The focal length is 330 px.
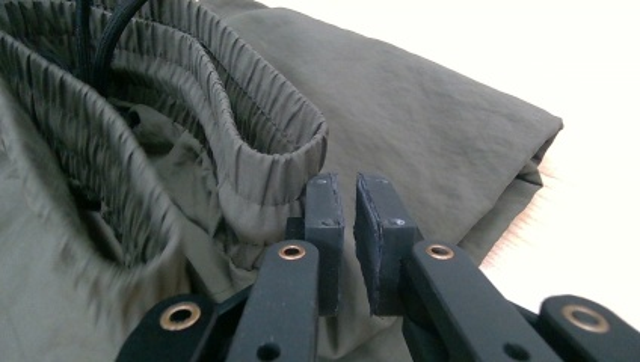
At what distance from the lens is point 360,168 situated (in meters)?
0.159

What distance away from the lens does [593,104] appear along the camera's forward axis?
0.175 m

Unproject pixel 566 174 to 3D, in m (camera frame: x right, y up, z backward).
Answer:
(0.119, 0.003, -0.157)

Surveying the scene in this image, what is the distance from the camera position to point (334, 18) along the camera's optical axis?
27.0 centimetres

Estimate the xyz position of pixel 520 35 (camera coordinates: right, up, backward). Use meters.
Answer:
(0.132, 0.095, -0.214)

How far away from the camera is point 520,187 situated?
0.499ft

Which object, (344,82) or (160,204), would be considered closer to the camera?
(160,204)

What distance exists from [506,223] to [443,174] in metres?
0.036

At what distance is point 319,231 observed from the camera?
0.074 metres

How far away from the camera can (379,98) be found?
181 mm

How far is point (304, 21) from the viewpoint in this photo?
22.8cm

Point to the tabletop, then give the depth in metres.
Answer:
(574, 187), 0.153 metres

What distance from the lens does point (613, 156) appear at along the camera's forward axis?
15.7cm

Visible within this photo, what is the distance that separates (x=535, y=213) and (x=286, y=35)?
0.181 m

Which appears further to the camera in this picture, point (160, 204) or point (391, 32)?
point (391, 32)

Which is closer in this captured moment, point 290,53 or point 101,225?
point 101,225

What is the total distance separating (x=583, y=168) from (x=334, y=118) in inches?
4.89
